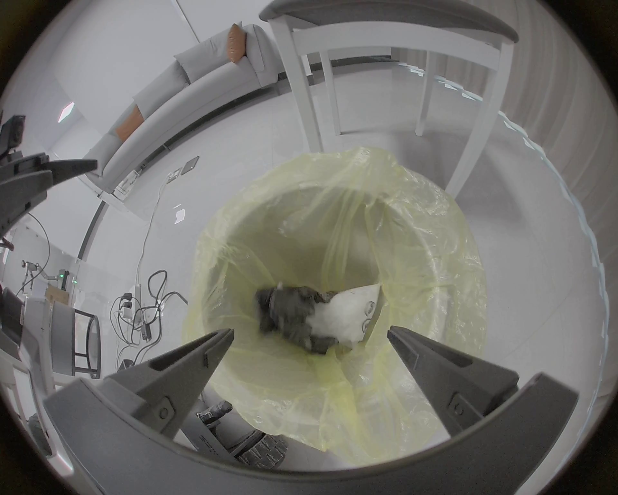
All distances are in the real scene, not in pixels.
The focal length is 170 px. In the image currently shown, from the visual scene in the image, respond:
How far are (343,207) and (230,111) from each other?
1805 mm

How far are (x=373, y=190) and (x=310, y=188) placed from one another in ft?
0.212

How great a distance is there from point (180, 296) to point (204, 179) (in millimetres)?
579

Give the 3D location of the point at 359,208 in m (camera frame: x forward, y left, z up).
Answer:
(0.164, -0.052, 0.041)

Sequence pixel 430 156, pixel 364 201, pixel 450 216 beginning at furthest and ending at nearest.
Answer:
pixel 430 156
pixel 364 201
pixel 450 216

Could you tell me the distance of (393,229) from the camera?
0.498 ft

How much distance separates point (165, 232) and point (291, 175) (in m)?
0.806

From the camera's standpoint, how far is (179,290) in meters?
0.474

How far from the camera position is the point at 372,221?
166 millimetres

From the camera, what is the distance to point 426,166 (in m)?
0.437

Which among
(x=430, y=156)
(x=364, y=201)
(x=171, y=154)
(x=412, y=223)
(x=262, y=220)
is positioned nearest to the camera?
(x=412, y=223)

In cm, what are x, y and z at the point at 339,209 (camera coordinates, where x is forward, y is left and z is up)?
(17.4, -3.4, 4.1)

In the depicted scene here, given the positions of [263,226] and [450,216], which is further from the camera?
[263,226]

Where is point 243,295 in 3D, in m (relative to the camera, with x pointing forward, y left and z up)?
(0.184, 0.076, -0.055)

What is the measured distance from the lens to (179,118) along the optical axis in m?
0.981

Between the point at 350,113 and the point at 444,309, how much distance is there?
3.028ft

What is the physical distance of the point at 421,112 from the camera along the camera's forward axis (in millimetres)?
420

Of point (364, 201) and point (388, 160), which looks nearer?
point (388, 160)

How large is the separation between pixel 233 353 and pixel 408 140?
77.7cm

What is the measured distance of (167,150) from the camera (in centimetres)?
128.0

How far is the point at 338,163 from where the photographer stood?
0.512ft

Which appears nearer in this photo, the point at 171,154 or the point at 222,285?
the point at 222,285

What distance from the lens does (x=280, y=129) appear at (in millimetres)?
743
